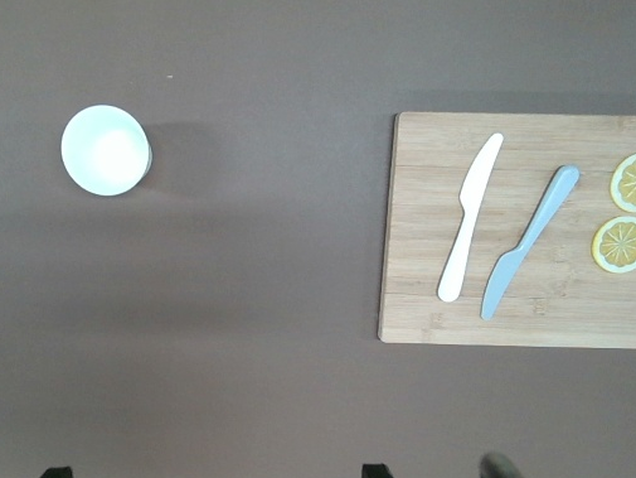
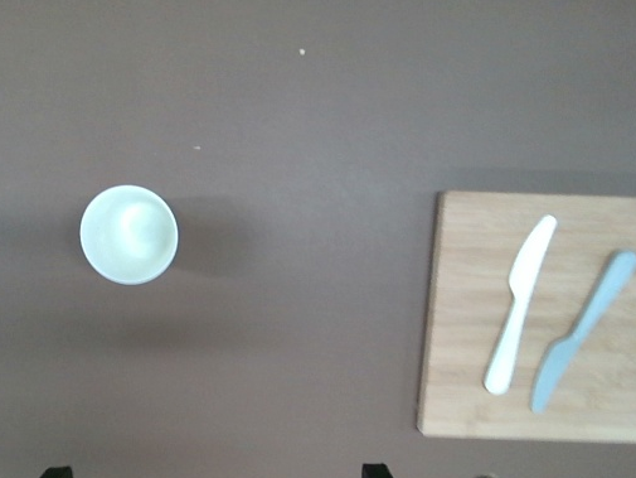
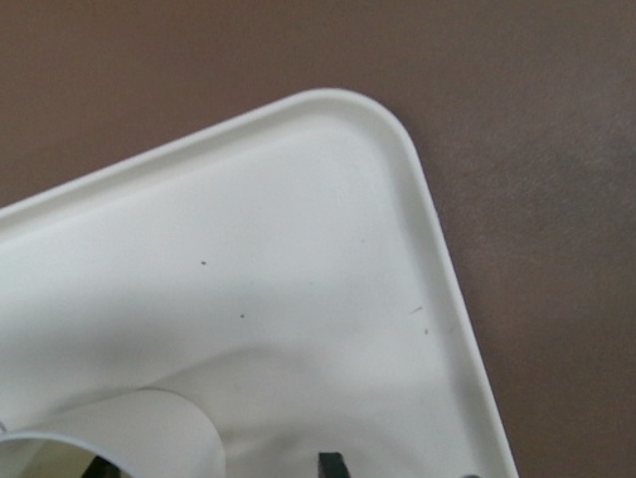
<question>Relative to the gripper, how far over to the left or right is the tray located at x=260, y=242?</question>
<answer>1.5 centimeters to the right.</answer>
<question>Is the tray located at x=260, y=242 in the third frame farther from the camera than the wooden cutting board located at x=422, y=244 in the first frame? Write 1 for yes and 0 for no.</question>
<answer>0</answer>
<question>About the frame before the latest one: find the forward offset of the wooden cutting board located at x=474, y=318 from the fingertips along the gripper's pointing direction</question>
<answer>29.8 centimeters.</answer>
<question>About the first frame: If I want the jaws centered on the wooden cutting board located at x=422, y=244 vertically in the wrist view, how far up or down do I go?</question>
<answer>7.2 centimeters up.</answer>
